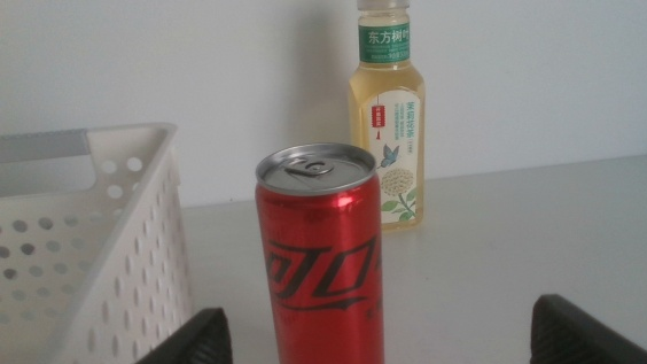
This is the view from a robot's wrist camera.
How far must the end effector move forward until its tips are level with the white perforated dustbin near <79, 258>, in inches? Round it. about 8 inches
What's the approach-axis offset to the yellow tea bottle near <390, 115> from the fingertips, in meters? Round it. about 0.32 meters
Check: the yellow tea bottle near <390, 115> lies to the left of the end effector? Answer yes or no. no
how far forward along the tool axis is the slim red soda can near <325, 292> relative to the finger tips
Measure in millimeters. about 104 millimeters
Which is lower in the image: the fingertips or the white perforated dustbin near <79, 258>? the fingertips
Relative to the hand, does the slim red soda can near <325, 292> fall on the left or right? left
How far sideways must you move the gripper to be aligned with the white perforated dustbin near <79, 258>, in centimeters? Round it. 20 centimeters to the left
